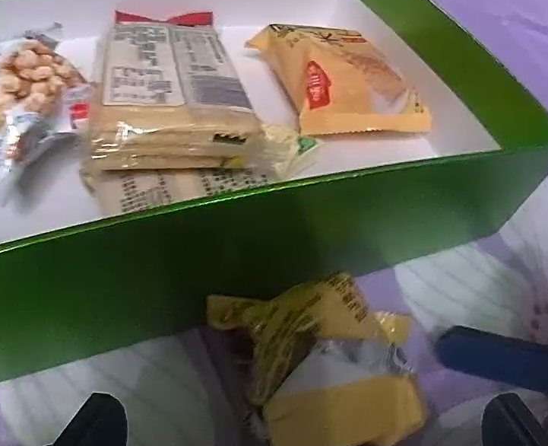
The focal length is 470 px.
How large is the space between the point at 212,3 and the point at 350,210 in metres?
0.20

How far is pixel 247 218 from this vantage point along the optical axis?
0.399ft

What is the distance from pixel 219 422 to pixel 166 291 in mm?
49

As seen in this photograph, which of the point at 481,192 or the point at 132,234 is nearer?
the point at 132,234

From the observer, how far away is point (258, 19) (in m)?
0.30

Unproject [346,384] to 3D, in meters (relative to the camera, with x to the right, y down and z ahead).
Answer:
(0.018, 0.041, 0.115)

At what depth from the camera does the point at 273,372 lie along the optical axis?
0.383ft

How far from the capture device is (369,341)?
12.1cm

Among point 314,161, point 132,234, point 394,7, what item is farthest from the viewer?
point 394,7

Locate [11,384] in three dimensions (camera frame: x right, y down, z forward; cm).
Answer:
(-9.0, 5.2, 13.4)

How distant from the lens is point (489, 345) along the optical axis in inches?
6.19

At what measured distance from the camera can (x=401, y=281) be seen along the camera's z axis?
0.652ft

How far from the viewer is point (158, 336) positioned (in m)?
0.16

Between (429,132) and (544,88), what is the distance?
8.12 inches

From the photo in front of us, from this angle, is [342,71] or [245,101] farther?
[342,71]

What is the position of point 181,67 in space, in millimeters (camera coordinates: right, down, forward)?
(-37, -61, 174)

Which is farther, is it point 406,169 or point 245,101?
point 245,101

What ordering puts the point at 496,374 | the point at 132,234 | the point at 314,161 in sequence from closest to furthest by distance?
the point at 132,234 → the point at 496,374 → the point at 314,161

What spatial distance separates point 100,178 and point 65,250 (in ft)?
0.20

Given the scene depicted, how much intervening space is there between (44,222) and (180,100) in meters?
0.08

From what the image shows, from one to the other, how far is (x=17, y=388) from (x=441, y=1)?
1.579ft

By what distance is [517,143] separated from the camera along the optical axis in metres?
0.21

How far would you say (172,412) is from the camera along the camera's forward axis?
143mm
